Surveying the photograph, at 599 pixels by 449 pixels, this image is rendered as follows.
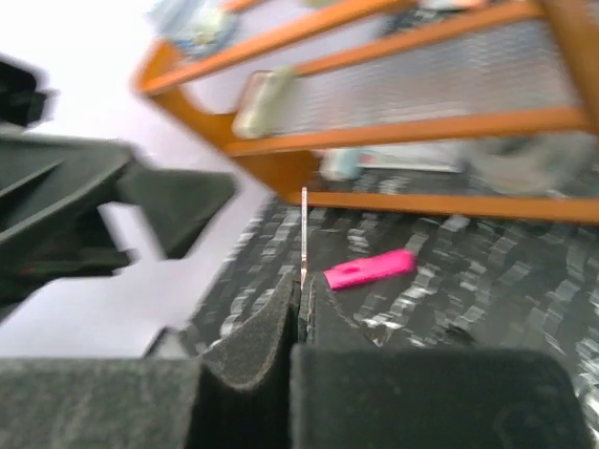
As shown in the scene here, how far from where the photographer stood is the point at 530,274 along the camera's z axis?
1.407 feet

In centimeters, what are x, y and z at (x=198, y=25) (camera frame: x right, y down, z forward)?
(-9.7, -19.4, 45.1)

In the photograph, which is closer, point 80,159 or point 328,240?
point 80,159

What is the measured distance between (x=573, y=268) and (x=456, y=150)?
19.8 centimetres

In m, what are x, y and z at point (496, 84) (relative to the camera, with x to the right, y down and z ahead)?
(0.166, -0.117, 0.372)

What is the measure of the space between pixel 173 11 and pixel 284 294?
0.410 meters

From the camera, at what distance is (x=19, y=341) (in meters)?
0.723

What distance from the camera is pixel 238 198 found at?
83.3 centimetres

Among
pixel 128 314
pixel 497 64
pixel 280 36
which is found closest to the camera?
pixel 280 36

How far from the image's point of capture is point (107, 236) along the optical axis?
11.56 inches

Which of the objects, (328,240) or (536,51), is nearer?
(536,51)

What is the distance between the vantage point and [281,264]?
2.326 ft

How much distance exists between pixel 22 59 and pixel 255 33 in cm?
37.5

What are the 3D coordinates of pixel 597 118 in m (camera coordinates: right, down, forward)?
(0.188, -0.067, 0.275)

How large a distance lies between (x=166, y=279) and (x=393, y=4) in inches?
25.98

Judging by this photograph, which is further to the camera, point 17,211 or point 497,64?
point 497,64

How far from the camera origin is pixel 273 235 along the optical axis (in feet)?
2.509

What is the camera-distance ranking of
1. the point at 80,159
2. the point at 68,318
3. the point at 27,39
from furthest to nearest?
the point at 68,318 > the point at 27,39 > the point at 80,159

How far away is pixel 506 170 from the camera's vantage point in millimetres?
435

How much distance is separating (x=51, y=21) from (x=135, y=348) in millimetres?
536

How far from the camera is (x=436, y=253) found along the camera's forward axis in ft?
1.694

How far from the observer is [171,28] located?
45.3 centimetres

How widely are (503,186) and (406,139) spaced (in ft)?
0.435
